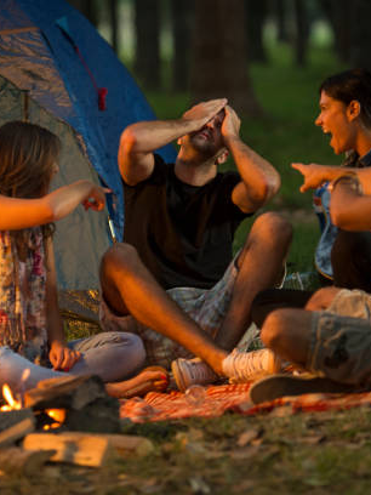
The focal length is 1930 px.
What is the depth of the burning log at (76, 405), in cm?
724.2
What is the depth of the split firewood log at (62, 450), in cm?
675.4
